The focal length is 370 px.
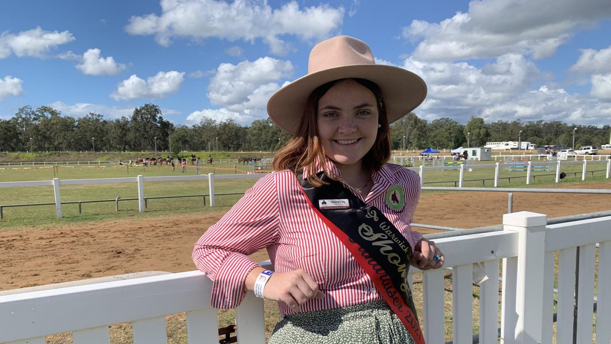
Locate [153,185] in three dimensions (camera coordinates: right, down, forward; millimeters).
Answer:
(-7504, 648, 18125)

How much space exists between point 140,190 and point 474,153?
138ft

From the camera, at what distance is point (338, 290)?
1.09 meters

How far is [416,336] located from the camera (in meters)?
1.18

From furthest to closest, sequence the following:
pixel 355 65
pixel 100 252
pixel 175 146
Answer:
pixel 175 146 > pixel 100 252 > pixel 355 65

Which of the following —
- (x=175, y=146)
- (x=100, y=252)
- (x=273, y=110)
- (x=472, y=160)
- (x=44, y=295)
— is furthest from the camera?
(x=175, y=146)

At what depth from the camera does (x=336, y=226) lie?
3.63 ft

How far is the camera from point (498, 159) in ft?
140

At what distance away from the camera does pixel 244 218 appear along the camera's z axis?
1.11 metres

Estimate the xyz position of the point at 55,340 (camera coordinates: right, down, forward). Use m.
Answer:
(-2.00, 1.35, 2.93)

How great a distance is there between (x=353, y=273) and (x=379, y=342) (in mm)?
209

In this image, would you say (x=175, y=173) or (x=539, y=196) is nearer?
(x=539, y=196)

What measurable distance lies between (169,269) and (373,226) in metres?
4.81

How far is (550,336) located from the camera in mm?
1846

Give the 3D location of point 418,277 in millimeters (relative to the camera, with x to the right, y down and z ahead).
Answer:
(1423, 1327, 4609)

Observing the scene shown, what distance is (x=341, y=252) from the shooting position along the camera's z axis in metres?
1.08

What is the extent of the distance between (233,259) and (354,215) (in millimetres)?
388

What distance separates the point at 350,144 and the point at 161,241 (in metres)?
6.55

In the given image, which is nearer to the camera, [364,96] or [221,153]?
[364,96]

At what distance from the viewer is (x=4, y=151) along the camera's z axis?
78.4 meters

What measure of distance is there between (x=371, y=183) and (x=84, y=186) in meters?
20.1

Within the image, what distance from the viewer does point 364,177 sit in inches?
55.2

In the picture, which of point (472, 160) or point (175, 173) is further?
point (472, 160)
